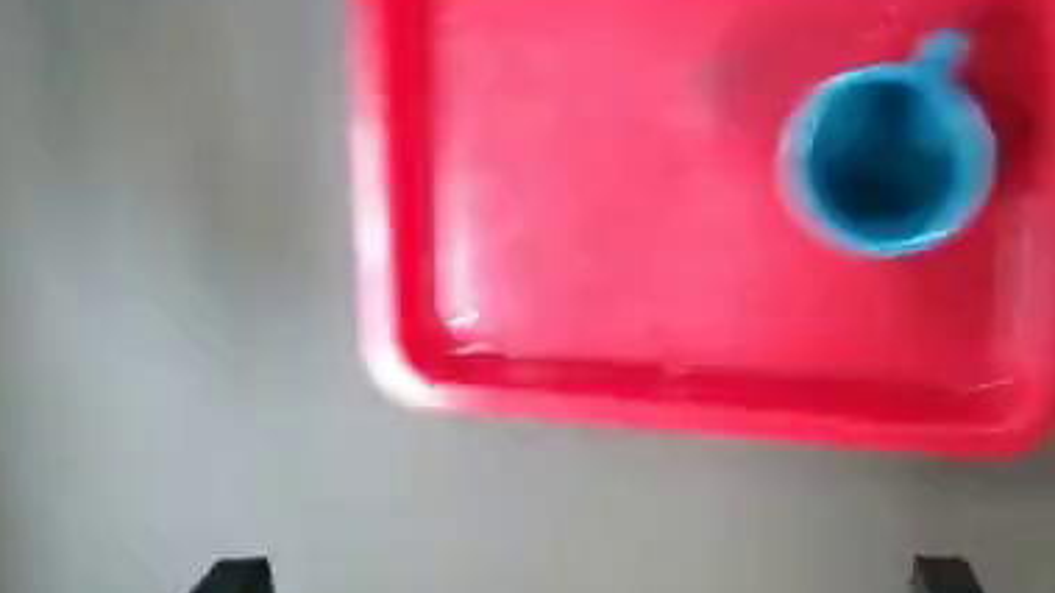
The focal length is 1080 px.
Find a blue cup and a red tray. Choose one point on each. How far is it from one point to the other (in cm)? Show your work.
Blue cup: pixel (889, 148), depth ≈ 48.6 cm
Red tray: pixel (591, 32), depth ≈ 51.8 cm
Offset in the image plane ≈ 14.8 cm
Depth offset = 51.8 − 48.6 = 3.2 cm
Distance = √(offset in the image plane² + depth offset²) = √(14.8² + 3.2²) = 15.1 cm
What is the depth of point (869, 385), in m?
0.509
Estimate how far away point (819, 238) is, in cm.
50.7
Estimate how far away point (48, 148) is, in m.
0.603
